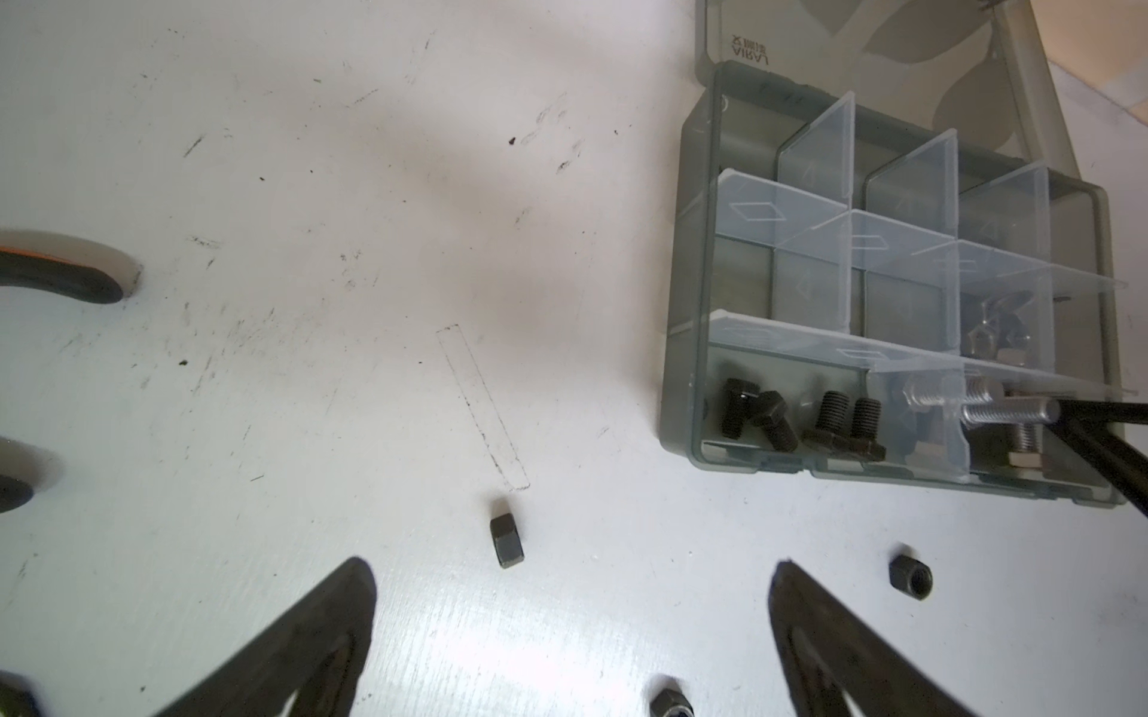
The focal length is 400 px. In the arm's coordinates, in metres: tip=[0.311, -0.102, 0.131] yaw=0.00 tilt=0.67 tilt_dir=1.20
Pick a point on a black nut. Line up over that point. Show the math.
Black nut: at (507, 542)
Going straight down, the gripper lands at: (509, 495)
Gap right in the picture ≈ -0.003 m
Gap up in the picture ≈ -0.017 m
Picture right, in the arm's axes = (cos(yaw), sin(yaw)) = (cos(0.00), sin(0.00)) = (1.000, 0.000)
Picture up, in the arm's axes = (-sin(yaw), cos(yaw)) = (0.000, 1.000)
Move = gap right × picture right + gap up × picture up = -0.003 × (1.000, 0.000) + (-0.017) × (0.000, 1.000) = (-0.003, -0.017) m
Goal = tip + move = (0.311, -0.102) + (-0.003, -0.017) = (0.308, -0.119) m
Distance to move = √((-0.003)² + (-0.017)²) = 0.017 m
Lined up before moving (within 0.02 m)? 0.017 < 0.02, so yes
